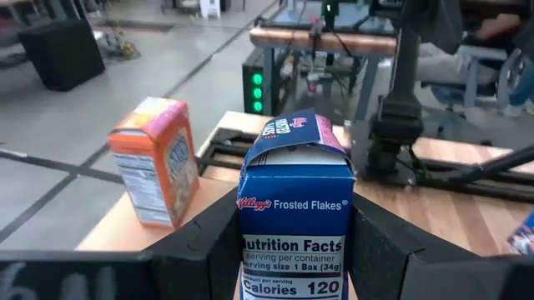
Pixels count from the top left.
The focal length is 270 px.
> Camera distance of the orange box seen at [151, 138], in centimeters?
That's 21.8 centimeters.
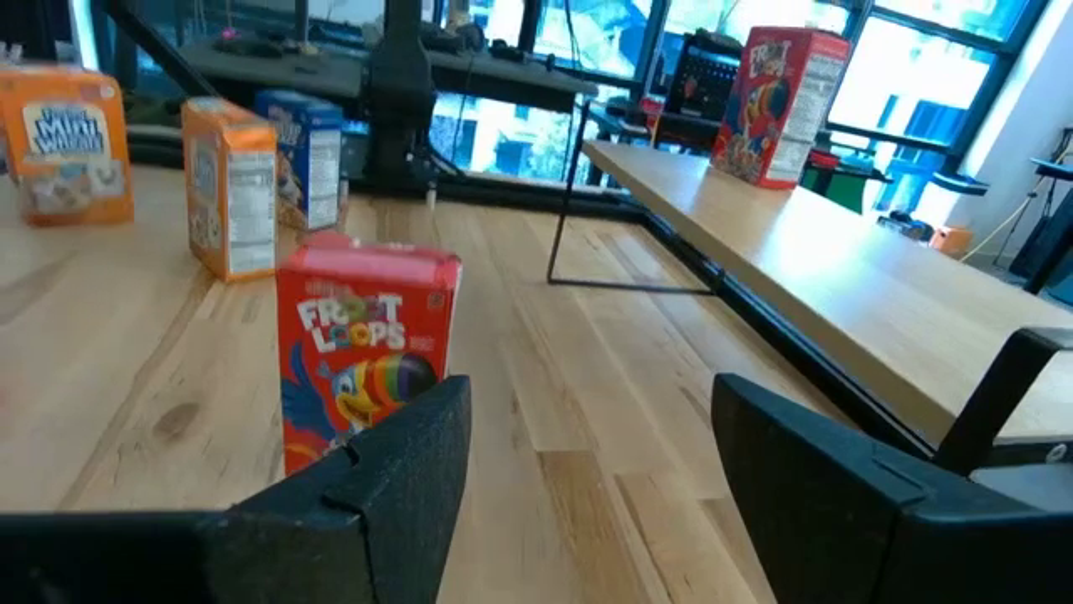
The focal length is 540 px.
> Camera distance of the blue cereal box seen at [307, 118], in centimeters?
That's 50.3 centimeters.
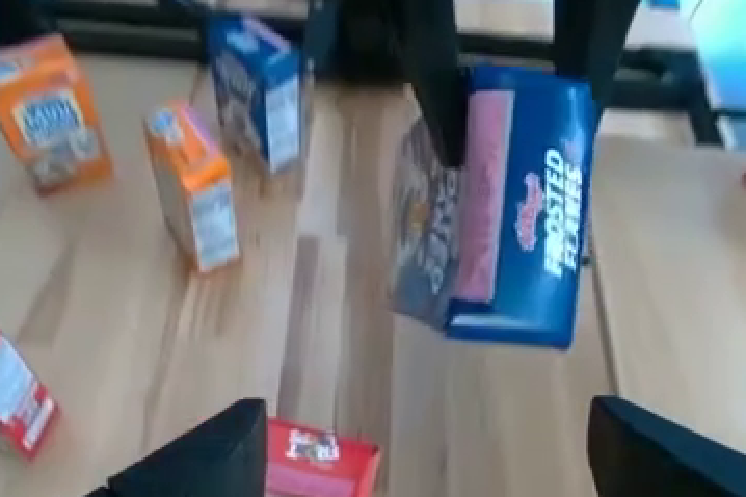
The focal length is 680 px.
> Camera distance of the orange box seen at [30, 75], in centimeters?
That's 52.4 centimeters.
